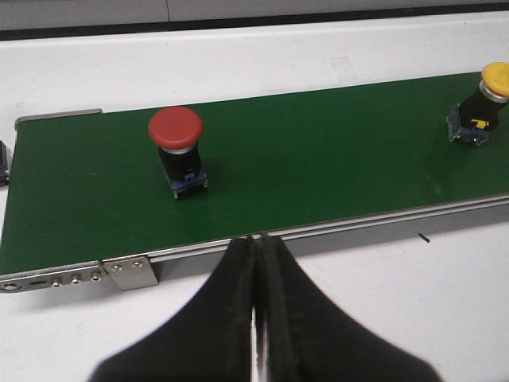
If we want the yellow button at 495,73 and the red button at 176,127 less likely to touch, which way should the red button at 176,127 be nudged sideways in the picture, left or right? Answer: left
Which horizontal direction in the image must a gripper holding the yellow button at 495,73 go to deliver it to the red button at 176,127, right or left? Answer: left
